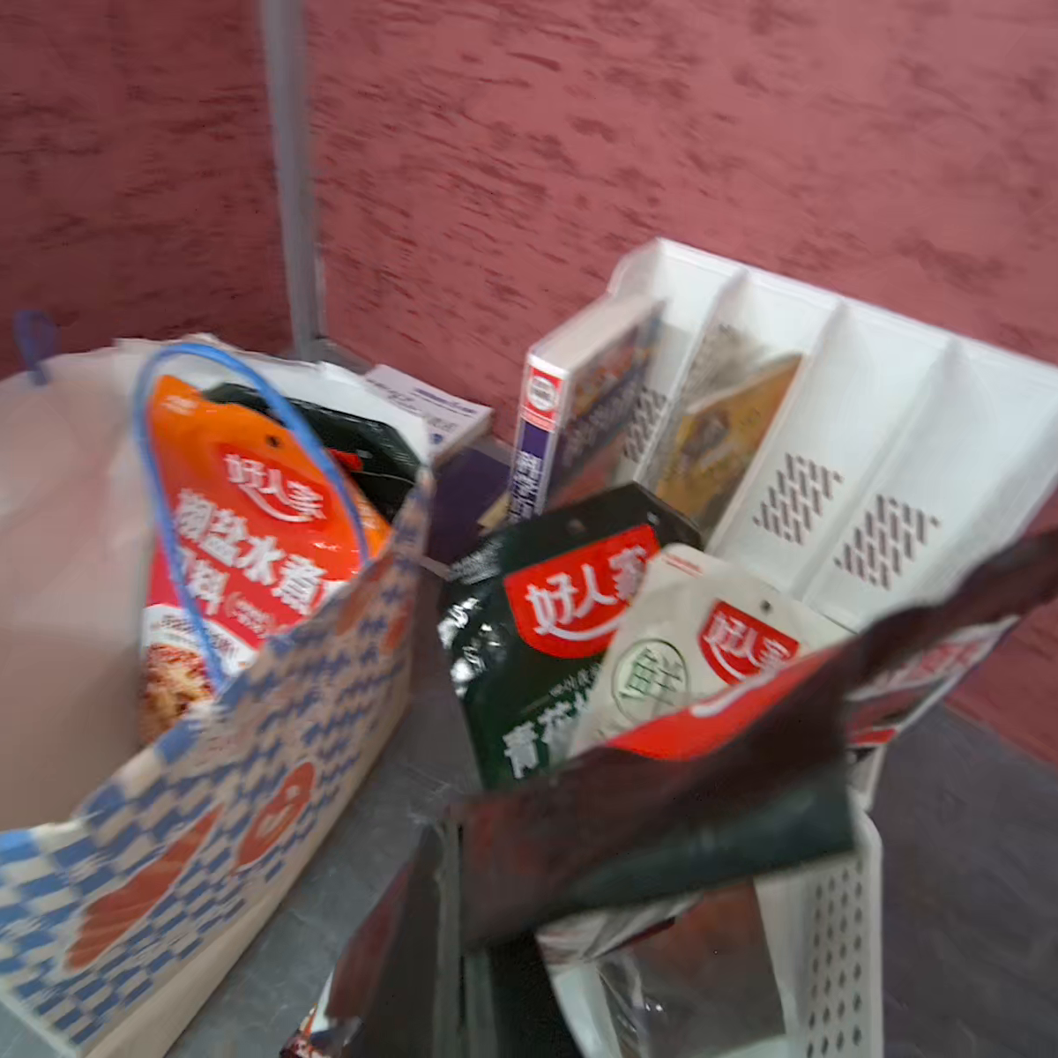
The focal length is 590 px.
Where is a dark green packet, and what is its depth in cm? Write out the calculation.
Pixel: (537, 592)
Edges: (466, 721), (620, 487)
Size in the image = √((620 - 466)² + (721 - 487)²) = 280 px
Physical size ≈ 15.7 cm
Depth = focal length · physical size / size in the image = 590 · 15.7 / 280 = 33.1 cm
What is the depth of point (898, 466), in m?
0.501
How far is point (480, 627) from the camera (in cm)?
32.9
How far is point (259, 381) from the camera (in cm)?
35.0
